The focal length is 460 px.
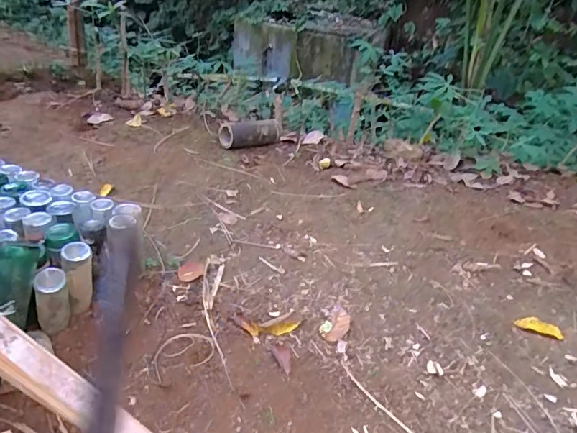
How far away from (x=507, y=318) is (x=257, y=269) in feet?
2.128

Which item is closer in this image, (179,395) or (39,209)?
(179,395)

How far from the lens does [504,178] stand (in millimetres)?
1912

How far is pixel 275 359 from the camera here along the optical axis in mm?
984

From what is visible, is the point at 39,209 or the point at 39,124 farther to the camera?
the point at 39,124

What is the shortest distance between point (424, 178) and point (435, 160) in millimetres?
188

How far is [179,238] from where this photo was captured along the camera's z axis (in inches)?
51.58

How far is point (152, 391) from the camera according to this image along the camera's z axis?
2.869 ft

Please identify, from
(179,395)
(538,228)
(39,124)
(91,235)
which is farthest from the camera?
(39,124)

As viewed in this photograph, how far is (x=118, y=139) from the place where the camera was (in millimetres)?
1833

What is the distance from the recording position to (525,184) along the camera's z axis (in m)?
1.879

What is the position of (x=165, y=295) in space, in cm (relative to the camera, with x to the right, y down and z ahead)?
(-30.0, 19.2, 110.2)

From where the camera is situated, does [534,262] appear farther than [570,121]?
No

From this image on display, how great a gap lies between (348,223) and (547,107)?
1.577 m

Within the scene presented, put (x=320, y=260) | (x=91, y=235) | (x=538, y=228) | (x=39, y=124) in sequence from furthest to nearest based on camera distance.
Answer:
(x=39, y=124) > (x=538, y=228) > (x=320, y=260) > (x=91, y=235)

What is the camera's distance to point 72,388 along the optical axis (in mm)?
298

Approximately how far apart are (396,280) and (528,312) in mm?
338

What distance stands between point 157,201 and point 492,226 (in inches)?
43.27

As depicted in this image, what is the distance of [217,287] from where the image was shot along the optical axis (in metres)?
1.157

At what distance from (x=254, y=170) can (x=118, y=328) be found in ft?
2.993

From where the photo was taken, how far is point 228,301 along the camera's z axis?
112.0cm

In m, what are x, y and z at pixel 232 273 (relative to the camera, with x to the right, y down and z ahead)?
(-0.150, 0.152, 1.214)

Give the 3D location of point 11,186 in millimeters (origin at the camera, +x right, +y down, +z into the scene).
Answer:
(-673, -72, 1078)
